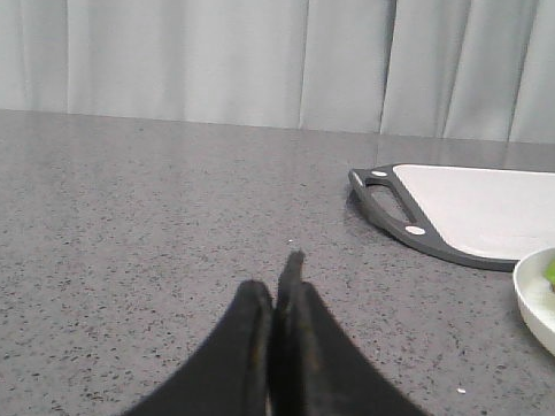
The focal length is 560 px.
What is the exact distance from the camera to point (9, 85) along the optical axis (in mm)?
749

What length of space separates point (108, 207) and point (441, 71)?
507 mm

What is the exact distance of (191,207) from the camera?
471 mm

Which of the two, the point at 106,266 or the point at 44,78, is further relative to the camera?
the point at 44,78

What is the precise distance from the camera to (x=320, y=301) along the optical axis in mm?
112

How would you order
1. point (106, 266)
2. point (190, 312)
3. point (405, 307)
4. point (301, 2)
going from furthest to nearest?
1. point (301, 2)
2. point (106, 266)
3. point (405, 307)
4. point (190, 312)

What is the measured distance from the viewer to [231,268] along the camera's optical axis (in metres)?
0.373

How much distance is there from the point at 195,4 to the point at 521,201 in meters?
0.459

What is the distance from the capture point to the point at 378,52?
750 millimetres

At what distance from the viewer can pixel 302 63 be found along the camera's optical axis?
751mm

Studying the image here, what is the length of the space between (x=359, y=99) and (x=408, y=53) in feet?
0.288

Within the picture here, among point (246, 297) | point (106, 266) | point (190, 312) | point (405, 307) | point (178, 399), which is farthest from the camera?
point (106, 266)

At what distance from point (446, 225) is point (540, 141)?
1.444ft

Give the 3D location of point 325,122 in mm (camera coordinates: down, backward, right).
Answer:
(-120, -783, 67)

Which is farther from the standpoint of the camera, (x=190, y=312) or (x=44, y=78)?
(x=44, y=78)

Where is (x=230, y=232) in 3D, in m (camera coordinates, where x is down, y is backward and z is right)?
(0.019, -0.428, -0.036)

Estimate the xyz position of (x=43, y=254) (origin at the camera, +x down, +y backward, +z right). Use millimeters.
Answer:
(30, -374, -154)

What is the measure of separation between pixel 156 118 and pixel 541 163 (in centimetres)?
50.2

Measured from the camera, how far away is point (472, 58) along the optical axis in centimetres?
75.9

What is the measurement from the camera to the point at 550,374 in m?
0.287

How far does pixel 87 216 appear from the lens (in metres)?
0.439

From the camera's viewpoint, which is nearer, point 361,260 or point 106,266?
point 106,266

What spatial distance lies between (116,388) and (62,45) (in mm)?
592
